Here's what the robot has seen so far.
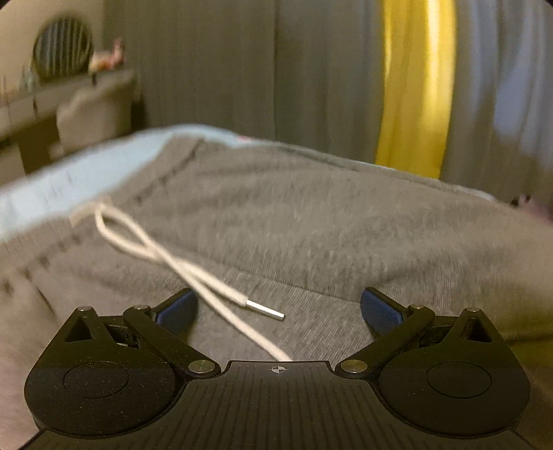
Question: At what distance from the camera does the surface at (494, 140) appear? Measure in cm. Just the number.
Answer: 77.4

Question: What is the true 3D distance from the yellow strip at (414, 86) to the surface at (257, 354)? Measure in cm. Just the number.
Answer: 111.0

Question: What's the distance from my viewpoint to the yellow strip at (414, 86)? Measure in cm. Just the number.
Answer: 82.6

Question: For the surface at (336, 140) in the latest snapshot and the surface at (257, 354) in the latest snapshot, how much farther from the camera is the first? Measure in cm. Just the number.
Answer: 93.5

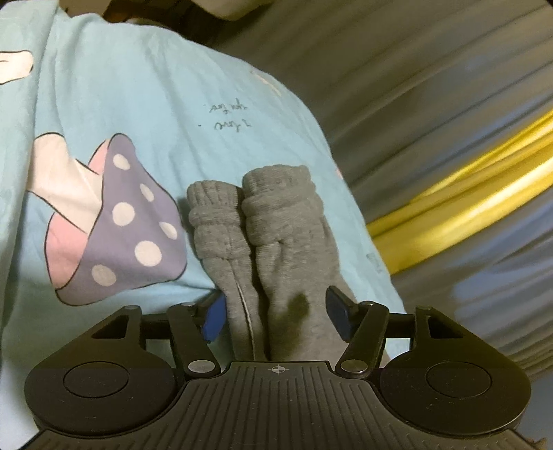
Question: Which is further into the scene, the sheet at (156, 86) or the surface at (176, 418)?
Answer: sheet at (156, 86)

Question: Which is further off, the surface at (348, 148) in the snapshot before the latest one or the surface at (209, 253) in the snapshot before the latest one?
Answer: surface at (348, 148) in the snapshot before the latest one

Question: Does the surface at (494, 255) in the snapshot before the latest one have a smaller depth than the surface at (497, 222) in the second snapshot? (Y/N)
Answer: Y

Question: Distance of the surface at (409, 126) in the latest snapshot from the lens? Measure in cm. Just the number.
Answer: 103.3

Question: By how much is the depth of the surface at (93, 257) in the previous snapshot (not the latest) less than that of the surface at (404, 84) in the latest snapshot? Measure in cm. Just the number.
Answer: 81.3

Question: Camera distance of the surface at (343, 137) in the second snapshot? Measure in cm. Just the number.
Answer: 118.4

